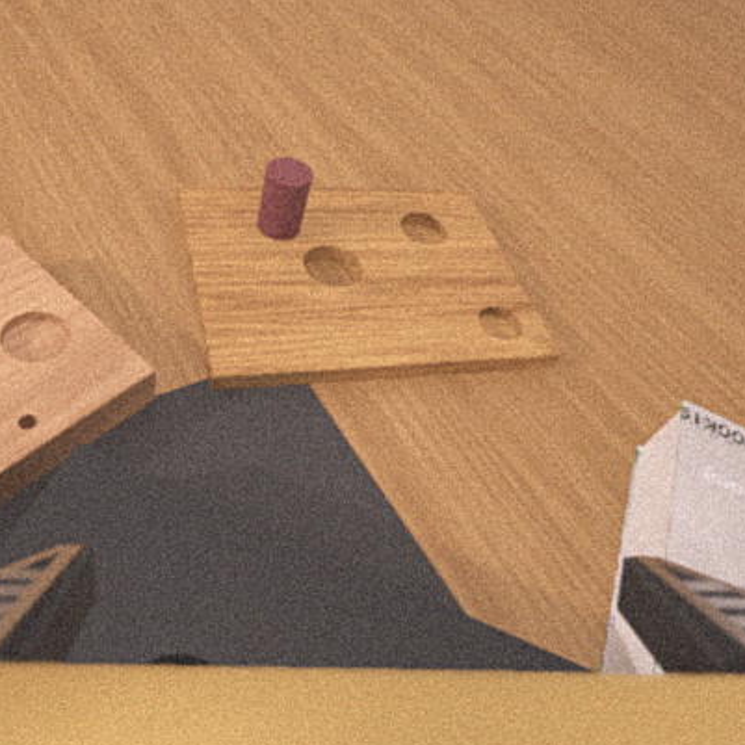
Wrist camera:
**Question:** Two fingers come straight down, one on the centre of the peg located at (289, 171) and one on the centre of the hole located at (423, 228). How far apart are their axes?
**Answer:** 8 cm

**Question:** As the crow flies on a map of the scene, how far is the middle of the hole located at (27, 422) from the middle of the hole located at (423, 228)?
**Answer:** 22 cm

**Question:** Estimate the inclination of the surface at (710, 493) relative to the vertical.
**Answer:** 90 deg

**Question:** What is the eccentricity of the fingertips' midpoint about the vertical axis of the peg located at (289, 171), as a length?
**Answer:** 23 cm

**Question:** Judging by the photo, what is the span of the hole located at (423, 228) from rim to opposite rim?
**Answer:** 3 cm

